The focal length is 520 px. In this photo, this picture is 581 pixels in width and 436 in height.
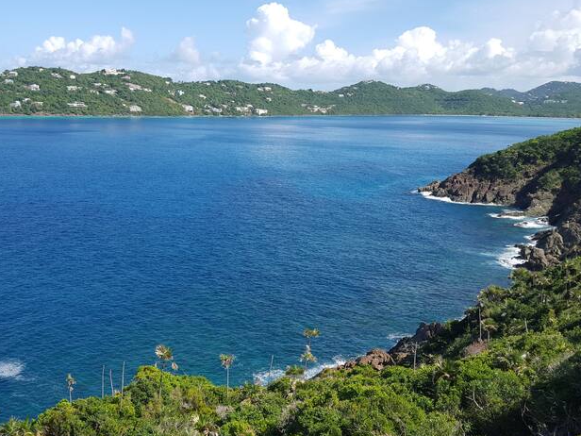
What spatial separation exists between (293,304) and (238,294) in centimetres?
817

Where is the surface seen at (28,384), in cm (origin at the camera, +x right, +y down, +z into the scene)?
(-2607, 1661, 4998)

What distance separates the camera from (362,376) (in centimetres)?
4468

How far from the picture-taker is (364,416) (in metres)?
31.8

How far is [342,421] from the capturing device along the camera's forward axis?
104ft

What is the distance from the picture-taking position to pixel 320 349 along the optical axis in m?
61.1

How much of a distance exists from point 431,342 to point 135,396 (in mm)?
33049

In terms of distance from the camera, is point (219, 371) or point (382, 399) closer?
point (382, 399)

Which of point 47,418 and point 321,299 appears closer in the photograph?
point 47,418

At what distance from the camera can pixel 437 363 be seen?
44.6m

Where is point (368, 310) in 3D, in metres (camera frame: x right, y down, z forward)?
(10.48, 12.54, 71.57)

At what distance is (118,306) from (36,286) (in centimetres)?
1410

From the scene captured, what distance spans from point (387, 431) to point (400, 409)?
366 centimetres

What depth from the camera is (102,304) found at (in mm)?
67662

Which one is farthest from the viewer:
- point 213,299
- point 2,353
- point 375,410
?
point 213,299

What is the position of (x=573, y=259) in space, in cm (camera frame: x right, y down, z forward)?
(3994, 597, 7660)

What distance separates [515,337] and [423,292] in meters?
26.3

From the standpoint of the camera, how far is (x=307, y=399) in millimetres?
38903

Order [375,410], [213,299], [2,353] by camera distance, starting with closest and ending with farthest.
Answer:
[375,410] < [2,353] < [213,299]

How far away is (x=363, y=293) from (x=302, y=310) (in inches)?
440

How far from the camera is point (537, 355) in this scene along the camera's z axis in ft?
138

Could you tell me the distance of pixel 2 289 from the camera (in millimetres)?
69400

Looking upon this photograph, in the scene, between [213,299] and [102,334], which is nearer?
[102,334]
